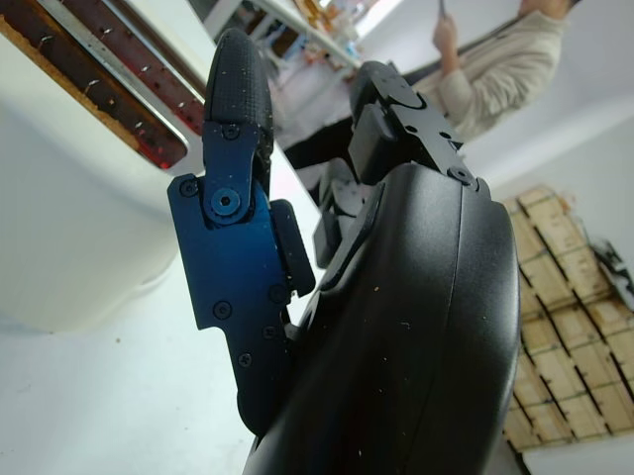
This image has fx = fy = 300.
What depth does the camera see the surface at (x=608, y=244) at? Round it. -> 253 cm
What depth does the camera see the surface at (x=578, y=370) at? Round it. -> 248 cm
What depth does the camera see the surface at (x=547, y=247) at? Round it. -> 260 cm
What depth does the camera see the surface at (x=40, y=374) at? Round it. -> 18 cm
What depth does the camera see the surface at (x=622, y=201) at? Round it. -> 247 cm
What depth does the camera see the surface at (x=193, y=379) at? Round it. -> 25 cm
